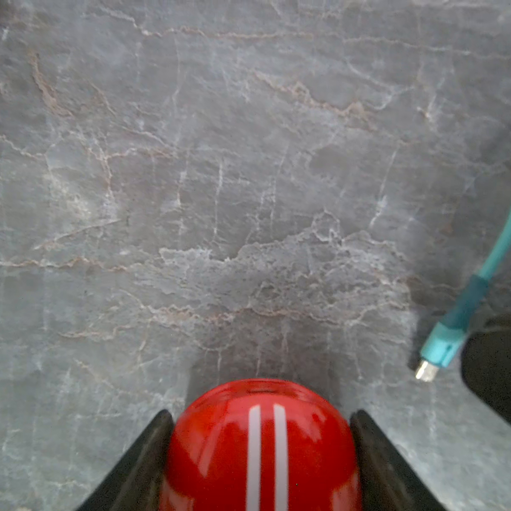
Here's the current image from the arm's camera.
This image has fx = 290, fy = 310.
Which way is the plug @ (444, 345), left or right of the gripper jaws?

Right.

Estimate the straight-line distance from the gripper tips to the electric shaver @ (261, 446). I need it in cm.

2.6 cm.

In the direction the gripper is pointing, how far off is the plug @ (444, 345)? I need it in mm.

13 mm.

